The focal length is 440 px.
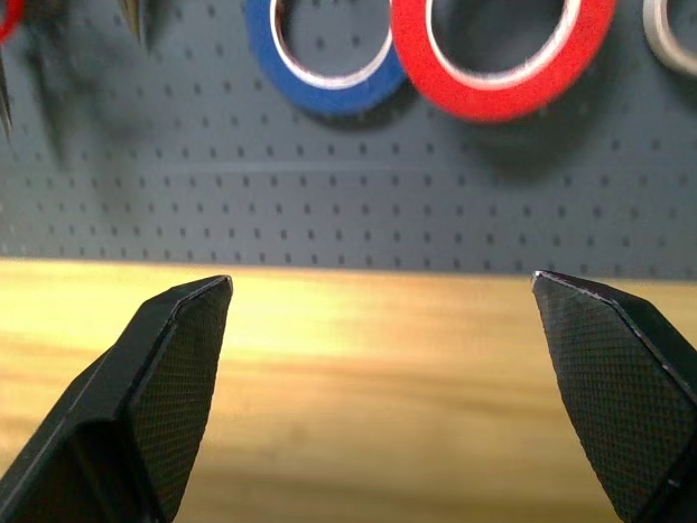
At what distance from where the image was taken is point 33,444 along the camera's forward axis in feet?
0.179

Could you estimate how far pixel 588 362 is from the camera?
0.081 meters

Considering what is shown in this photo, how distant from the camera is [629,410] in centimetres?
7.0

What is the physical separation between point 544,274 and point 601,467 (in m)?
0.041

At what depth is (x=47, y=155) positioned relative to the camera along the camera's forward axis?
38.1 centimetres

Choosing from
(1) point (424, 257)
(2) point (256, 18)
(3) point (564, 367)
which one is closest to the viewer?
(3) point (564, 367)

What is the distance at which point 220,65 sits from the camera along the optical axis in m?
0.308

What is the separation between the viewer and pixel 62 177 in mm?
393

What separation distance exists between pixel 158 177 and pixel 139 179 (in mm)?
20

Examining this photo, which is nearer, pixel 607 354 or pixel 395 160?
pixel 607 354

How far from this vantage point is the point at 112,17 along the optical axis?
30.3cm

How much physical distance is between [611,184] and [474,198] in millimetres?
93

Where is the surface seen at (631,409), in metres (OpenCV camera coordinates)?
(0.045, 0.023, 0.069)

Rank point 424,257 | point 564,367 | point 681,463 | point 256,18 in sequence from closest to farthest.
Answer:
point 681,463
point 564,367
point 256,18
point 424,257

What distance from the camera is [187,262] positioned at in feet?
1.359

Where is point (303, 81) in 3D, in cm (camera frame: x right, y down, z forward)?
(-3.0, -12.0, 29.2)

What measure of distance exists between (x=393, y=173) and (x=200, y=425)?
275mm

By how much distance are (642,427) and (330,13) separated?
11.18 inches

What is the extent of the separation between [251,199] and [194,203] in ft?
0.176

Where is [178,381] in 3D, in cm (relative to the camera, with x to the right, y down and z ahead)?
(-2.8, 1.9, 7.1)

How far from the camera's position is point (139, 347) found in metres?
0.066

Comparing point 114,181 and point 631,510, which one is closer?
point 631,510
